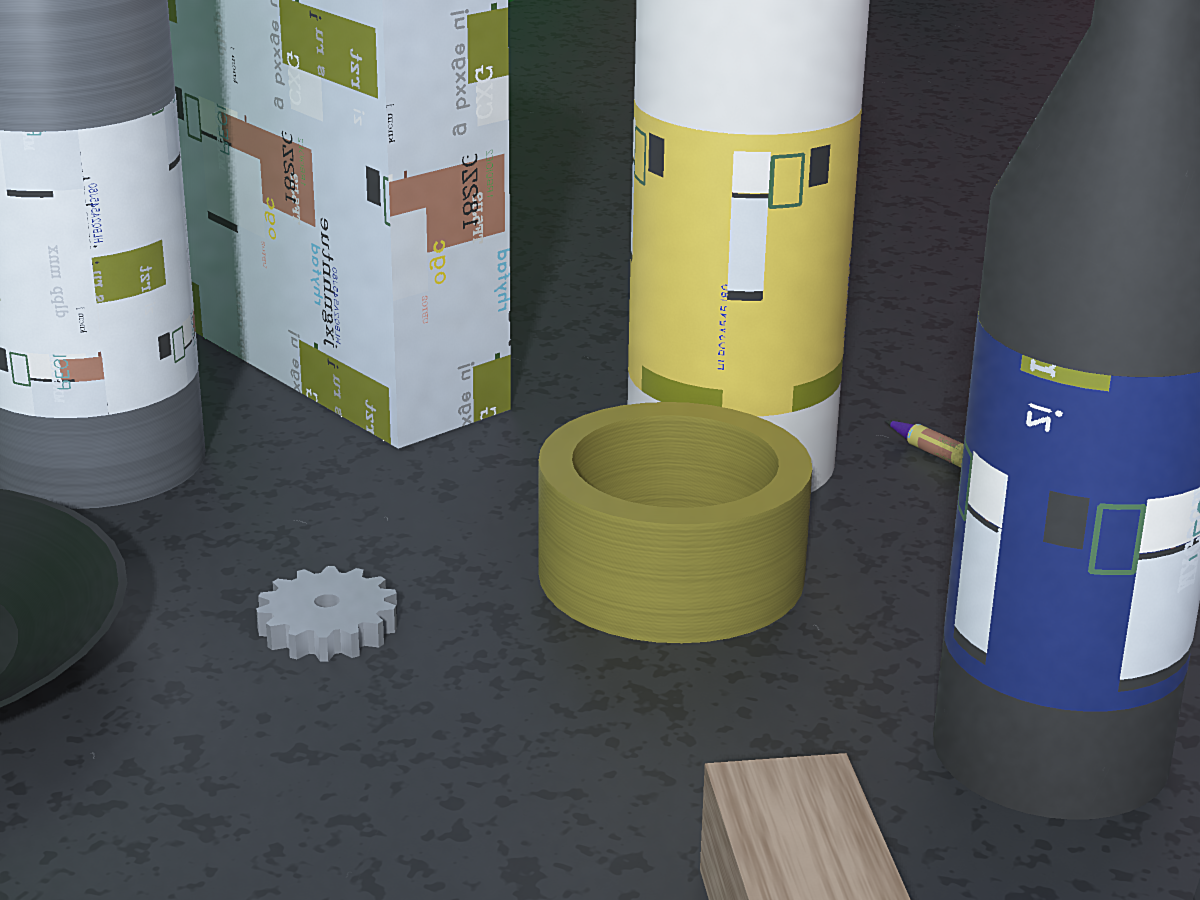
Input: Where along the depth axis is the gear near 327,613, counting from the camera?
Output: 69.0 cm
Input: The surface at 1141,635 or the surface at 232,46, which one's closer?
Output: the surface at 1141,635
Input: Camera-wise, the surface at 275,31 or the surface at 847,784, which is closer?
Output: the surface at 847,784
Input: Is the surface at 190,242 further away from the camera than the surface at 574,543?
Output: yes
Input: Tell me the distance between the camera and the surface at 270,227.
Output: 85.7 cm
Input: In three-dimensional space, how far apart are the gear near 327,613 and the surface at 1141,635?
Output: 28.0 cm
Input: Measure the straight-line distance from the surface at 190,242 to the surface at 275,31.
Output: 14.4 cm
